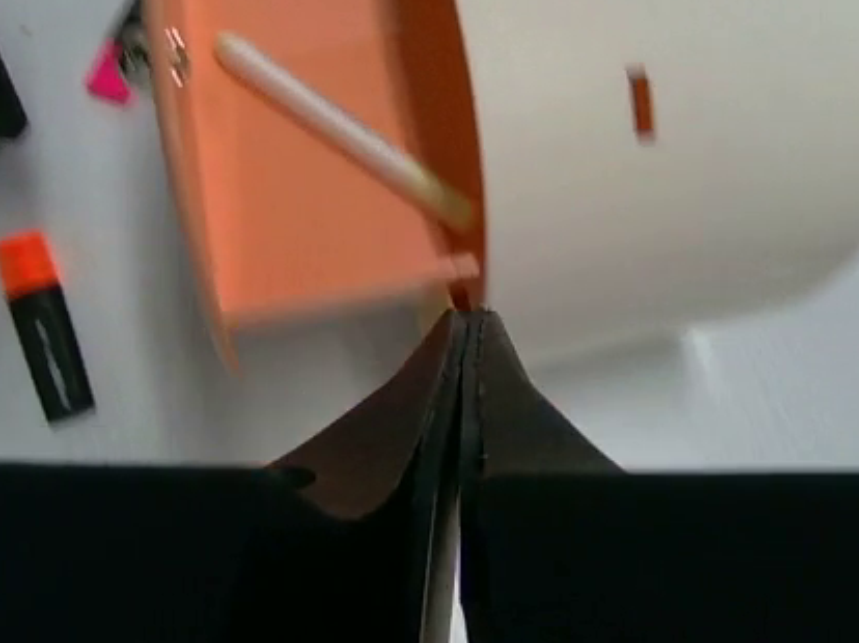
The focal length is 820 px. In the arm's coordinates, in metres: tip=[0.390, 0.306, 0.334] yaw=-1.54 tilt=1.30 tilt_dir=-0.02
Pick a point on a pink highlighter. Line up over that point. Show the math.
Pink highlighter: pixel (113, 73)
Where the gripper would land: (382, 502)
Offset right in the image ~ -0.180 m
Offset up in the image ~ 0.242 m
Image right, in the arm's axes = (cos(yaw), sin(yaw)) = (cos(-1.54), sin(-1.54)) = (0.031, -1.000)
Image up, in the arm's axes = (-sin(yaw), cos(yaw)) = (1.000, 0.031)
Move = offset right * image right + offset up * image up = -0.180 * (0.031, -1.000) + 0.242 * (1.000, 0.031) = (0.236, 0.188) m
New position = tip + move = (0.390, 0.306) + (0.236, 0.188) = (0.626, 0.494) m
Length of the move = sqrt(0.236**2 + 0.188**2) = 0.302 m
Lined up before moving (within 0.02 m)? 0.302 >= 0.02, so no
